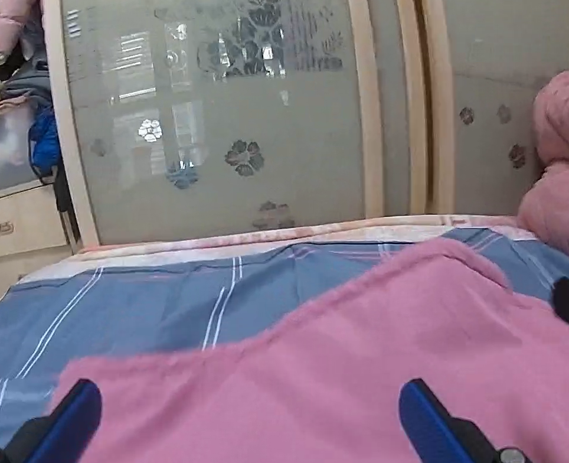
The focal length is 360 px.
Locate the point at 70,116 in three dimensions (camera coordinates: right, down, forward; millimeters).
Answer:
(-531, -313, 778)

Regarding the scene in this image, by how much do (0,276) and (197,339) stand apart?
3.213 ft

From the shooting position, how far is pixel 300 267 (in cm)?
66.5

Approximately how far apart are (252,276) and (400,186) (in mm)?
556

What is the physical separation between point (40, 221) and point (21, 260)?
168 millimetres

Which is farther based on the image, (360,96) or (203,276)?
(360,96)

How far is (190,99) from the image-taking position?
824 mm

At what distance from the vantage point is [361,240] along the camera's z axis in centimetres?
78.2

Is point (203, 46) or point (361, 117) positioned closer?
point (203, 46)

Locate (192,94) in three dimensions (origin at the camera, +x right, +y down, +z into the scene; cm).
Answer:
(-21.4, -33.7, 82.1)

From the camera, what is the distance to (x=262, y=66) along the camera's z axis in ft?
2.686

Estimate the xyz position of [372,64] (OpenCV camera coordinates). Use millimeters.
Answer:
(228, -425, 834)

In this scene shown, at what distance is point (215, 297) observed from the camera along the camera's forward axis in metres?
0.570

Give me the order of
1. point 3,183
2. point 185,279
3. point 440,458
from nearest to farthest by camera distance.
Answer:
point 440,458, point 185,279, point 3,183

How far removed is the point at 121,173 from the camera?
0.856m

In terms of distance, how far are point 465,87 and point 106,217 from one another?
1049mm

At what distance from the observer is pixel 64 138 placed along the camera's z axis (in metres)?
0.792

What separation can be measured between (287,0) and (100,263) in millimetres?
790

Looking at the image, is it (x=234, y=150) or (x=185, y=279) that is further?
(x=234, y=150)

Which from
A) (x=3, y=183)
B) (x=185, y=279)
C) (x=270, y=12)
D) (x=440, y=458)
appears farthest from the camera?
(x=3, y=183)

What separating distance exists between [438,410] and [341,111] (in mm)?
866

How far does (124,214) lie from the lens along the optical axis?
0.892m

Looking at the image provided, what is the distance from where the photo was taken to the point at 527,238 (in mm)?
734
